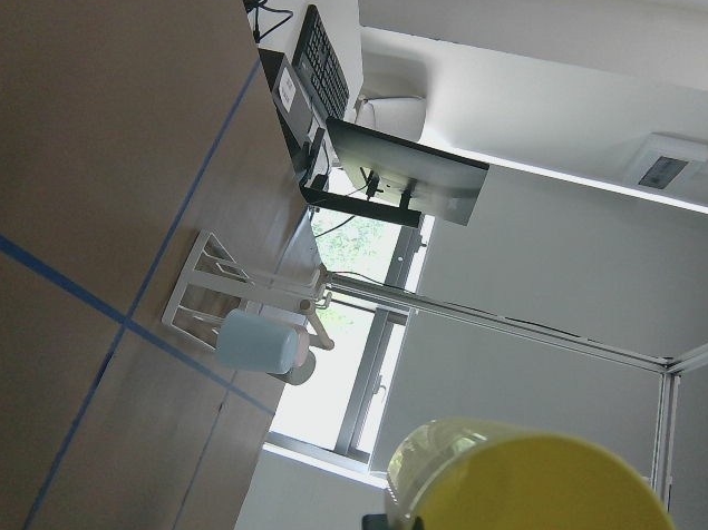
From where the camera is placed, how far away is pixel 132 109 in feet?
1.61

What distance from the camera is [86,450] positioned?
55.9 cm

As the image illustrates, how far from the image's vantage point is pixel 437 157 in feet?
3.14

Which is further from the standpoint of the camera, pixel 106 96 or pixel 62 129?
pixel 106 96

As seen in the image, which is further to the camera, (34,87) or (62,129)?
(62,129)

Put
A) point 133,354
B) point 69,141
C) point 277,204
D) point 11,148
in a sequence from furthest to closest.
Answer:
point 277,204
point 133,354
point 69,141
point 11,148

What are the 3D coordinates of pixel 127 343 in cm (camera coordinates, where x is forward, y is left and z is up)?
(58.6, 25.5, -8.9)

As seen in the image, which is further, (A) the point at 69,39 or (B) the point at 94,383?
(B) the point at 94,383

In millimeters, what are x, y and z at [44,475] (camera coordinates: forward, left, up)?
(501, 301, -205)

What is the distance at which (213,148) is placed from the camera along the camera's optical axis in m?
0.66

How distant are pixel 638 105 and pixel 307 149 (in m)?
1.67

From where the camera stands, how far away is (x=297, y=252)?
112.4cm

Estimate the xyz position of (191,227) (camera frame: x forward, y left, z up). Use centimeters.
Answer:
(65.6, 20.5, 4.7)

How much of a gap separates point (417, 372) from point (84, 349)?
2.18 metres

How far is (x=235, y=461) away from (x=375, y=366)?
165.0cm

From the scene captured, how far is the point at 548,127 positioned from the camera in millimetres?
2478

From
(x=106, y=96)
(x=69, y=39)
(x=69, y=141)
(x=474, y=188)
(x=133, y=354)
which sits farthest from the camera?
(x=474, y=188)

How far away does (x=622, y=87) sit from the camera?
211.3cm

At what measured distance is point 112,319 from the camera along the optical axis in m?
0.54

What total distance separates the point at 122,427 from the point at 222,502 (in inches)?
21.33

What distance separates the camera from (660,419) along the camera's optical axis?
48.69 inches

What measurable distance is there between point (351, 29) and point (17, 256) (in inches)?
48.98

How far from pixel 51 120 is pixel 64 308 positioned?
0.17 m
